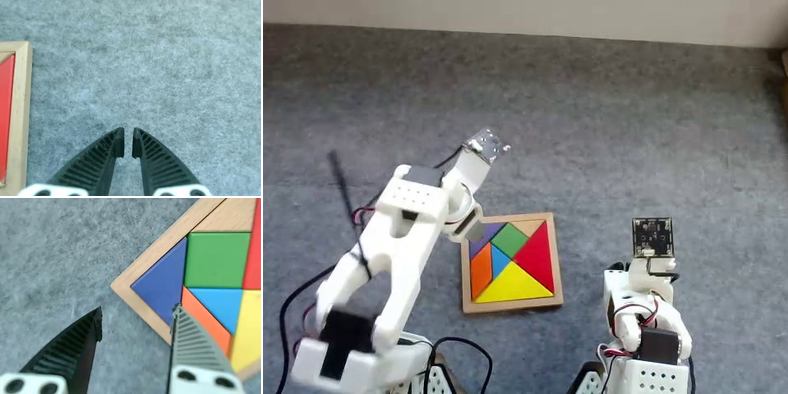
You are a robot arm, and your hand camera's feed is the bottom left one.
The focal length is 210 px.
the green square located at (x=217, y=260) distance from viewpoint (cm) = 13.0
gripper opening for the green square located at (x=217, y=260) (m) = 0.035
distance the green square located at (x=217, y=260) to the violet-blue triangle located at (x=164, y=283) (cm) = 3.5
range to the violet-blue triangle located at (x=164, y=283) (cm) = 13.9
